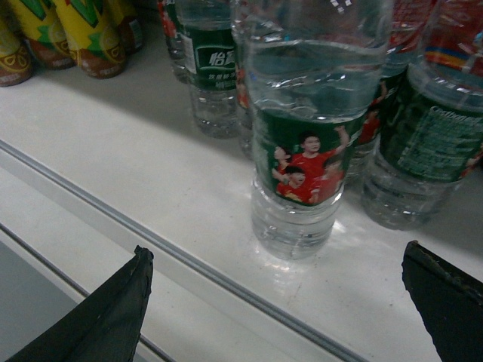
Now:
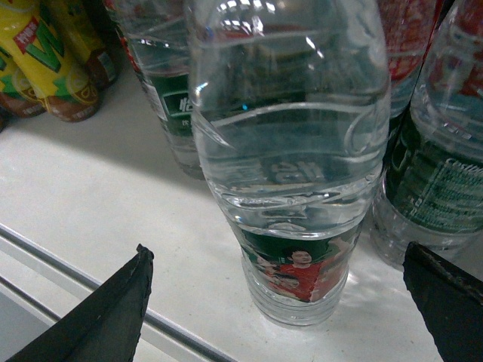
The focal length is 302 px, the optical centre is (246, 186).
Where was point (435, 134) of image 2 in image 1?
[425, 87]
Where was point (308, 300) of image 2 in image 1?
[308, 203]
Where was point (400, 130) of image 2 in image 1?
[397, 92]
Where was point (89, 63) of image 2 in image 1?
[120, 27]
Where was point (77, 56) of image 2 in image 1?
[112, 17]
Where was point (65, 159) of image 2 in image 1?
[89, 108]
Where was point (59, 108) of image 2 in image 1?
[89, 62]
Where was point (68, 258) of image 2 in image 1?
[87, 187]
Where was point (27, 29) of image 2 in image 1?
out of view
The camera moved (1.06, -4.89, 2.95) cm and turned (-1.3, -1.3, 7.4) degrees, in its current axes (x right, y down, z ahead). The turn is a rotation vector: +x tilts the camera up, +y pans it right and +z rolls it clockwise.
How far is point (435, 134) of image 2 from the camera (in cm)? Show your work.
Same point in image 1: (425, 87)
Lens distortion: small
With the camera's turn undone = (425, 87) rotated by (1.3, 1.3, -7.4) degrees = (421, 55)
Disparity in y = 55 − 134 = -79 px
Pixels from centre = 55 − 186 = -131 px
Depth = (focal length × move down − pixels from centre × move ahead) ÷ disparity = (302 × (-4.89) − (-131) × 2.95) ÷ (-79) = (-1476.78 − (-386.45)) ÷ (-79) = -1090.33 ÷ (-79) = 13.8 cm
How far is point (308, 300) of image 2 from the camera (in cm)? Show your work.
Same point in image 1: (308, 203)
Lens distortion: small
With the camera's turn undone = (308, 203) rotated by (1.3, 1.3, -7.4) degrees = (316, 188)
Disparity in y = 188 − 300 = -112 px
Pixels from centre = 188 − 186 = 2 px
Depth = (focal length × move down − pixels from centre × move ahead) ÷ disparity = (302 × (-4.89) − 2 × 2.95) ÷ (-112) = (-1476.78 − 5.9) ÷ (-112) = -1482.68 ÷ (-112) = 13.2 cm
